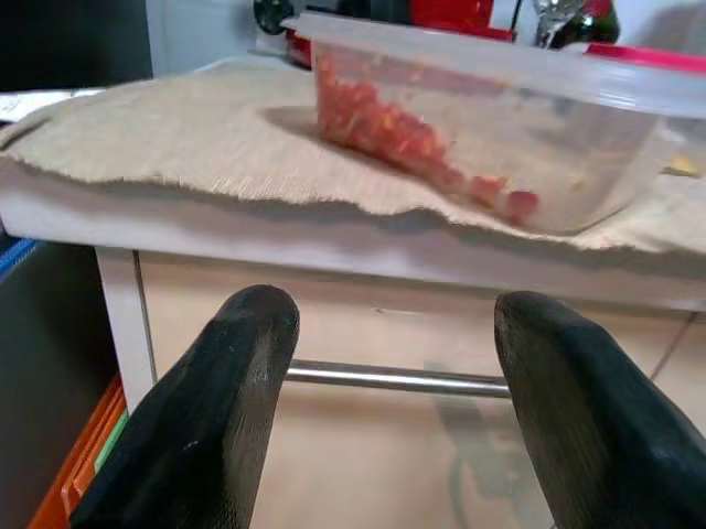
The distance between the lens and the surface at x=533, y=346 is 8.2 centimeters.
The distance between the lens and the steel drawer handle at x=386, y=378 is 23.3 centimeters.
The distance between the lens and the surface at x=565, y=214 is 18.0 centimeters.
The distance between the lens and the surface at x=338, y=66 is 20.9 centimeters.
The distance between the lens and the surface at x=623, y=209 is 20.2 centimeters.
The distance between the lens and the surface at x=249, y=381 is 6.8 centimeters.
